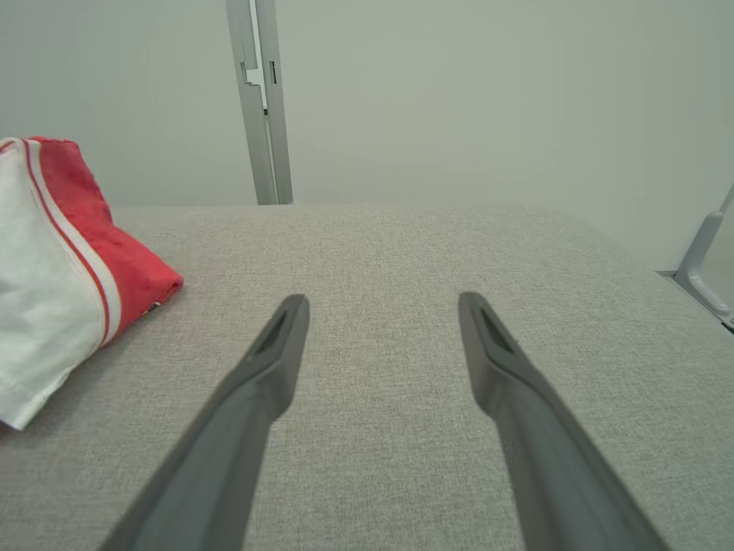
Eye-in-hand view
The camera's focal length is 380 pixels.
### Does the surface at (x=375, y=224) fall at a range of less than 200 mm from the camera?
no

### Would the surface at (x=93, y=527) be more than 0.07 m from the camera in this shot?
yes

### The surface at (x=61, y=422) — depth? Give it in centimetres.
20.0

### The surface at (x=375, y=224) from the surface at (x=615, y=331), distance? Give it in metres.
0.241

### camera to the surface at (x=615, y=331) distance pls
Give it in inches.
11.2

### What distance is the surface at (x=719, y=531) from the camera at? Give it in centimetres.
17.3

